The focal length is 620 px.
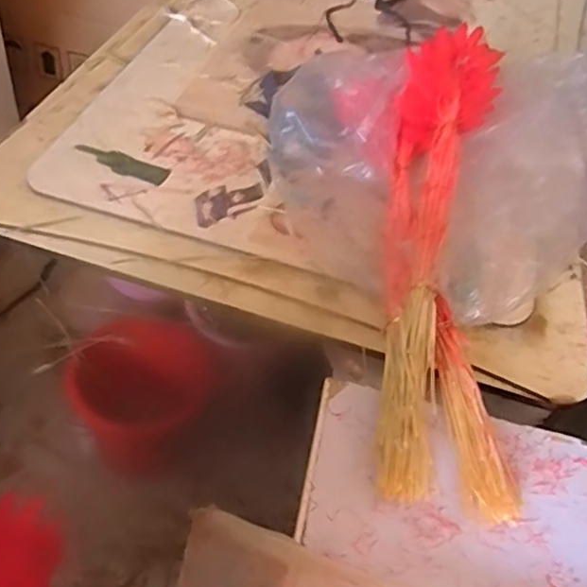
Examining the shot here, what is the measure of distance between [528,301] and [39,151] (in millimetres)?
593

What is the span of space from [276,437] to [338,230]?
13.84 inches

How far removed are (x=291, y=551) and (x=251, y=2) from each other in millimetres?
937

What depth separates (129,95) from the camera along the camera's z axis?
2.810ft

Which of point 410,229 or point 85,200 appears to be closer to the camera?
point 410,229

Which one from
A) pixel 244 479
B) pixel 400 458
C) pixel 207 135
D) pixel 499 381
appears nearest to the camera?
pixel 400 458

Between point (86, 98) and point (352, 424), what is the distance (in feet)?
1.980

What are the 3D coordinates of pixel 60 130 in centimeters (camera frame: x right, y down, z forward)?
(-30.0, -20.7, 79.2)

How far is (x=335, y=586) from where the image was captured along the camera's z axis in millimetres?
406

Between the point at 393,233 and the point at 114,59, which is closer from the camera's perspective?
the point at 393,233

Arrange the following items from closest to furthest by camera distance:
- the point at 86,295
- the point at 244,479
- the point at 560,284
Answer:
1. the point at 560,284
2. the point at 244,479
3. the point at 86,295

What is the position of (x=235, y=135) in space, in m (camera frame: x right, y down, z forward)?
(-0.076, -0.202, 0.815)

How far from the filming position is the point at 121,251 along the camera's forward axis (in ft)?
2.180

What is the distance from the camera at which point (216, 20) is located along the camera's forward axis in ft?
3.331

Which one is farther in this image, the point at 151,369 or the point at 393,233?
the point at 151,369

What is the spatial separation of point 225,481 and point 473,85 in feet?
2.009

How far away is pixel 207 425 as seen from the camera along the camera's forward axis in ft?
3.004

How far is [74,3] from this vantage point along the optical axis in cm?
113.6

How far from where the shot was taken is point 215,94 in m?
0.879

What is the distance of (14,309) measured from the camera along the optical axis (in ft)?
3.751

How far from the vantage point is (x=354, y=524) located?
1.473 ft

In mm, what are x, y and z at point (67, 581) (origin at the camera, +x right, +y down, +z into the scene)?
(-317, 405, 816)

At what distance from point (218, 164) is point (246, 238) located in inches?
5.17
